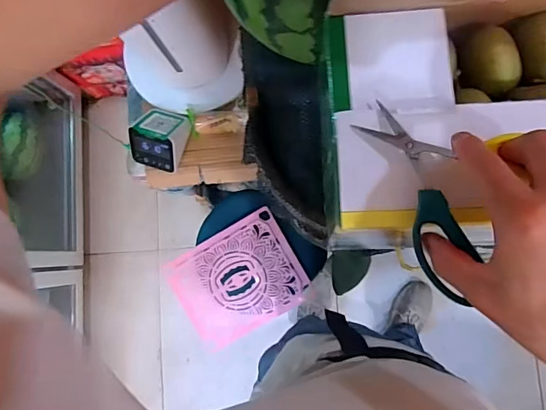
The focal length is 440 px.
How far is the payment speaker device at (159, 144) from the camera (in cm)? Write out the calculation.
Endpoints: (128, 129), (186, 146)
True size ~ 11.8 cm
Apparent size = sqrt((186 - 128)**2 + (146 - 129)**2) = 60 px
Depth = focal length * true size / apparent size = 440 * 11.8 / 60 = 86.5 cm
